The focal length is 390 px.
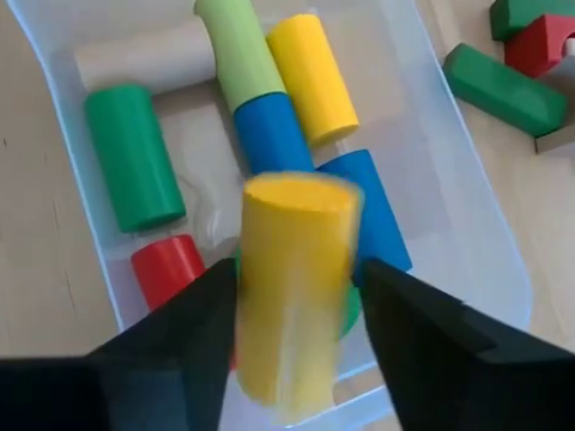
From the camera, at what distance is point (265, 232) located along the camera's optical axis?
0.272ft

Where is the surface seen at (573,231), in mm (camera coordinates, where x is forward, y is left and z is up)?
(247, -173, -10)

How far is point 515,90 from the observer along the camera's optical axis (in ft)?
0.772

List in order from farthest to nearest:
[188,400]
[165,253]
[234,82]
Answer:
[234,82] > [165,253] > [188,400]

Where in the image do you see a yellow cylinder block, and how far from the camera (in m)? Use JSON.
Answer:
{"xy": [291, 281], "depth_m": 0.085}

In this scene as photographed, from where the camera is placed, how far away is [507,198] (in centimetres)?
24.0

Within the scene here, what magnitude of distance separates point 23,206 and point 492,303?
0.835 ft

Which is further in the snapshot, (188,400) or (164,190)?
(164,190)

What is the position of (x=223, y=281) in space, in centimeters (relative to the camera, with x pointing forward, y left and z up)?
(8.7, 1.5, -1.5)

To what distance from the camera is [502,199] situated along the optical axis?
9.42 inches

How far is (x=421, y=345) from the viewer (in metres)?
0.075

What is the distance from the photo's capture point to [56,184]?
18.3cm

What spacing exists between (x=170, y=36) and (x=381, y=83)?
0.405 feet

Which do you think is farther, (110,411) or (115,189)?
(115,189)

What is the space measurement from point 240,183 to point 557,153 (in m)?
0.195

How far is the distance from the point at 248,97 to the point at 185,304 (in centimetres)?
12.8

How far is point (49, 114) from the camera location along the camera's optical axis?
0.615 feet

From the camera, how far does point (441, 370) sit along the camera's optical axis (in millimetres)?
69
